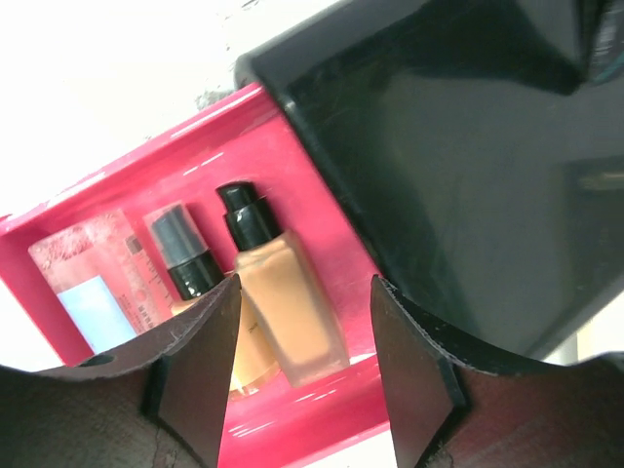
Q1. Say the beige foundation bottle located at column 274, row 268 slides left. Does it end up farther from the gripper? Answer yes or no.
A1. Yes.

Q2. which way should the gripper go, right or left, to line up with the black cap located at column 250, row 218?
A2. Left.

